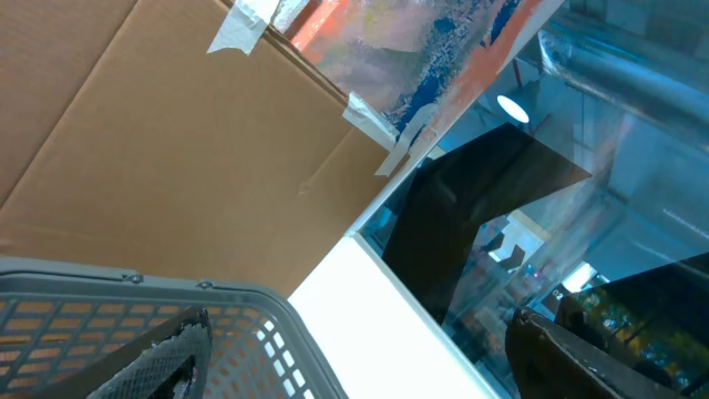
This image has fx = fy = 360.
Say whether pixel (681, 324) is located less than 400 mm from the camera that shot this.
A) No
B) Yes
A
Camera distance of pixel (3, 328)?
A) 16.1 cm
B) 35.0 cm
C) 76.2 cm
B
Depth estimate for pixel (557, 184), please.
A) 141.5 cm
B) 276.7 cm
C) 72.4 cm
C
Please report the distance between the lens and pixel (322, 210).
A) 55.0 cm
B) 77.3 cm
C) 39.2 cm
B
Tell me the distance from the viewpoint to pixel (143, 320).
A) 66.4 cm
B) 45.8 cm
B
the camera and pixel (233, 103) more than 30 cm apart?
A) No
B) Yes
B
